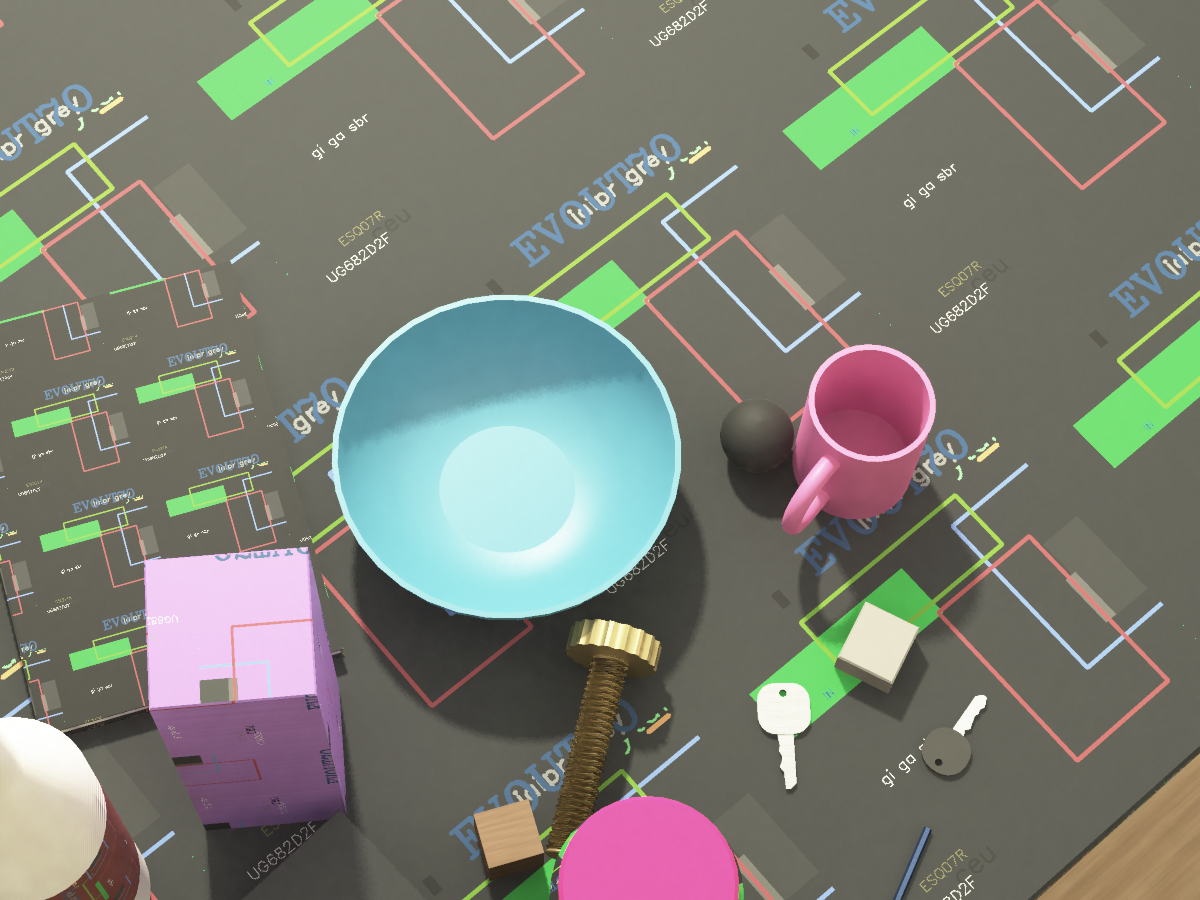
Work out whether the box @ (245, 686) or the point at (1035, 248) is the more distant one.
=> the point at (1035, 248)
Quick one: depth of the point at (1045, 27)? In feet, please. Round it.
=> 5 ft
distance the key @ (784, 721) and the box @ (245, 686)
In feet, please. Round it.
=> 1 ft
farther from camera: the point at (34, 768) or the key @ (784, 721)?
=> the key @ (784, 721)
